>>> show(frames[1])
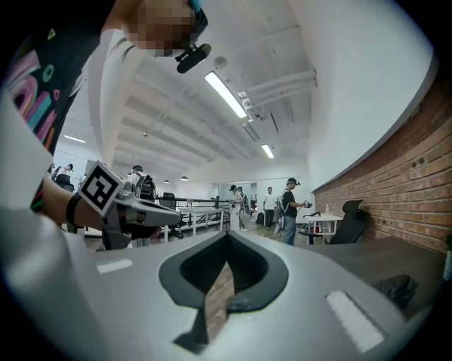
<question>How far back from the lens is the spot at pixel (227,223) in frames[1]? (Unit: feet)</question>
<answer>12.4 feet</answer>
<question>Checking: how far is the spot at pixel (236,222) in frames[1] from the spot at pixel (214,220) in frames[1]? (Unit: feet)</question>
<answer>3.6 feet</answer>
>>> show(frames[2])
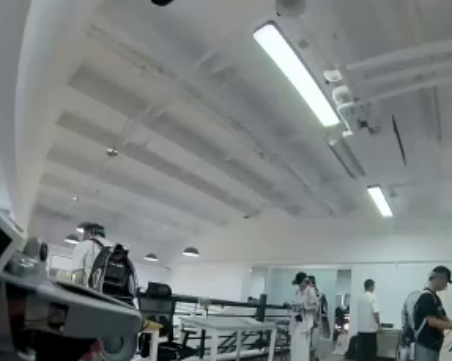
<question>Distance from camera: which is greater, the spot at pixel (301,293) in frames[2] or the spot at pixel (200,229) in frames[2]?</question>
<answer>the spot at pixel (200,229) in frames[2]</answer>
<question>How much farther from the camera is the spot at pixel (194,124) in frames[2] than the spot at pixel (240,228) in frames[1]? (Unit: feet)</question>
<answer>1.7 feet</answer>
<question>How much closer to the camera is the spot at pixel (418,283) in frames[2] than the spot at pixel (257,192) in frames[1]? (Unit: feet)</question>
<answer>5.6 feet</answer>
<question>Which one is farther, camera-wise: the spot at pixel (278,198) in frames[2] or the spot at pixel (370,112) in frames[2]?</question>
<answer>the spot at pixel (278,198) in frames[2]</answer>
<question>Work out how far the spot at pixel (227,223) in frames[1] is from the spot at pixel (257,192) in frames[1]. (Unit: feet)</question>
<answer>6.4 feet</answer>
